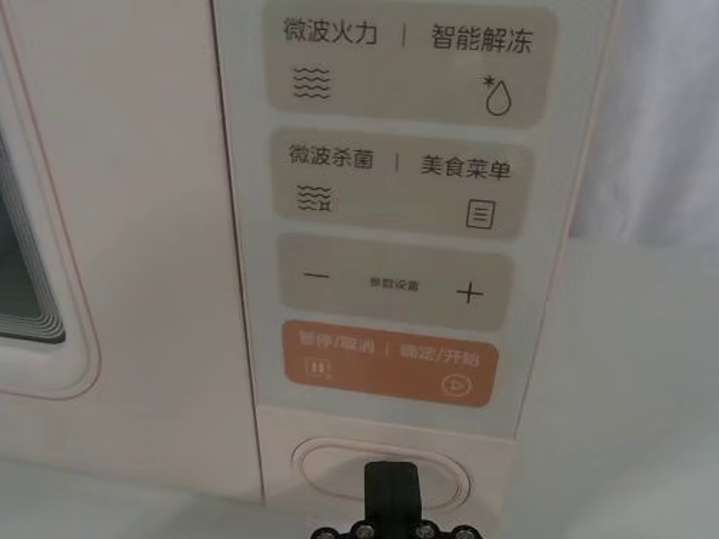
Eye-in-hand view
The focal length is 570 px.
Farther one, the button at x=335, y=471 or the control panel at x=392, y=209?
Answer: the button
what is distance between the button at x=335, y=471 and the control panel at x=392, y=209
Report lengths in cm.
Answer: 9.6 centimeters
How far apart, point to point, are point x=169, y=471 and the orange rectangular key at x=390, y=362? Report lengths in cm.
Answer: 10.3 centimeters
